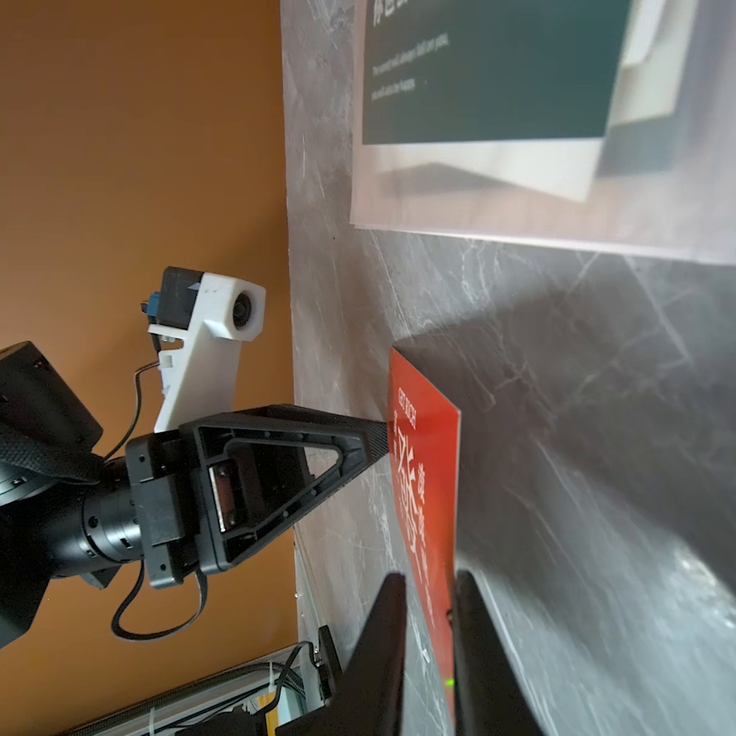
### Were the two exactly the same model, which would appear bigger in this gripper's view, the red card near column 416, row 468 or the dark green card near column 478, row 70?
the dark green card

### If a flash went off at the camera, which object would its light reach first, the red card near column 416, row 468 or the dark green card near column 478, row 70?
the dark green card

